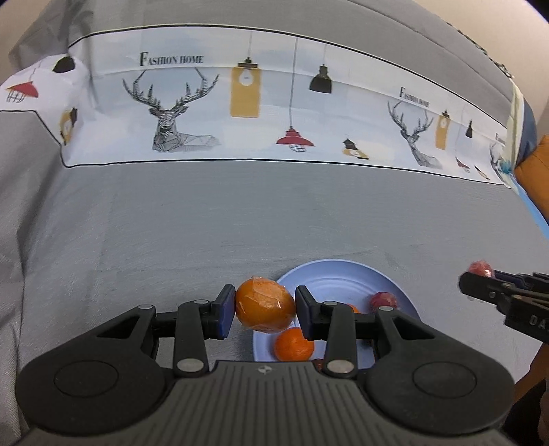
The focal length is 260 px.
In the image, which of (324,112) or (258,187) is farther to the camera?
(324,112)

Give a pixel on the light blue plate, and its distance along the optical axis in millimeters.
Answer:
[335, 274], 290 millimeters

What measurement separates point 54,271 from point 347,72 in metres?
0.659

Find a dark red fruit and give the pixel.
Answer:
(383, 300)

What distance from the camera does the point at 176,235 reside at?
0.302 m

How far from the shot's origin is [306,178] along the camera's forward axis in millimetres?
428

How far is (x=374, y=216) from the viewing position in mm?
395

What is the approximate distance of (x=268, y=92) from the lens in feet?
1.573

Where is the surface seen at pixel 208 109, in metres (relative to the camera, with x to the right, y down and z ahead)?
(-0.116, -0.238, 0.459)

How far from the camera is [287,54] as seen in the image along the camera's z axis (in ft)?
1.456

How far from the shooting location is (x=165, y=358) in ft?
0.638

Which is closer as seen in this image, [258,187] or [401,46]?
[258,187]

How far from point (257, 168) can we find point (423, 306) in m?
0.336

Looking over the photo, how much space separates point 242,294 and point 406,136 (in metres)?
0.676

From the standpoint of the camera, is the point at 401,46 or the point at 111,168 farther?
the point at 401,46

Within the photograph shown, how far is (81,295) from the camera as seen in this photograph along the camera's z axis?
22.0cm

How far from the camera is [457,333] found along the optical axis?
0.265 metres

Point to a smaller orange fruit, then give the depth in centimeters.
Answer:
(294,344), 21.2 centimeters

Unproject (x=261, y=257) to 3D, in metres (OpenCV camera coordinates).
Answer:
(-0.007, 0.033, 0.305)

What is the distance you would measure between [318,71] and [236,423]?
59.6 centimetres
